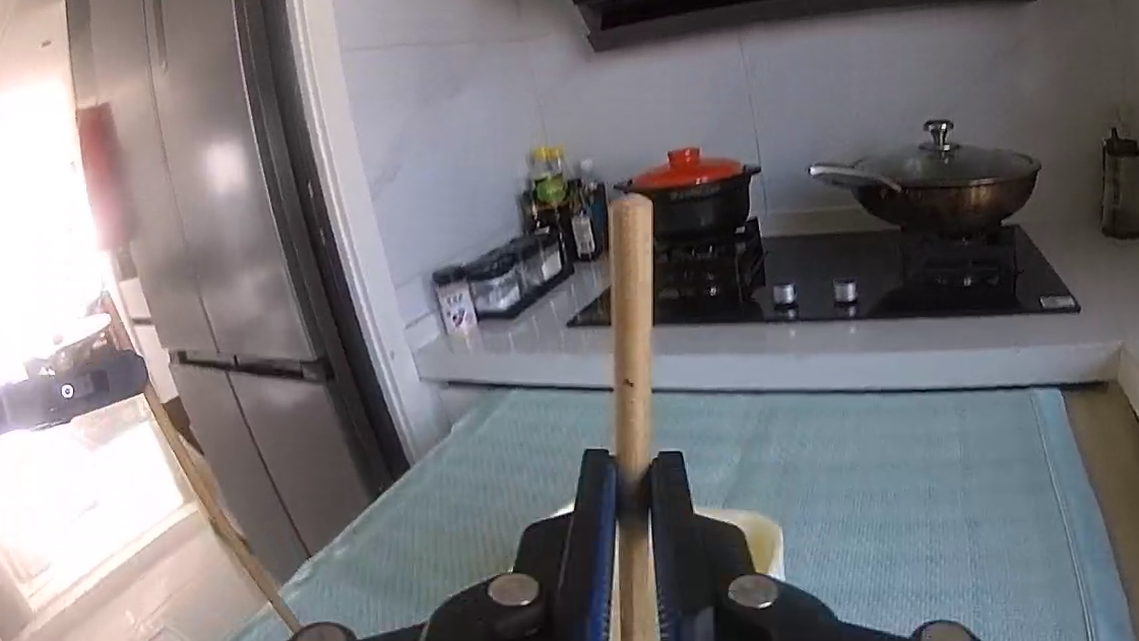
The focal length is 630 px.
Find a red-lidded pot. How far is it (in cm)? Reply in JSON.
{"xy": [698, 197], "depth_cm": 97.2}
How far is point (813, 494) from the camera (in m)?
0.568
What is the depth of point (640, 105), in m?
1.289
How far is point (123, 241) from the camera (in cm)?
129.3
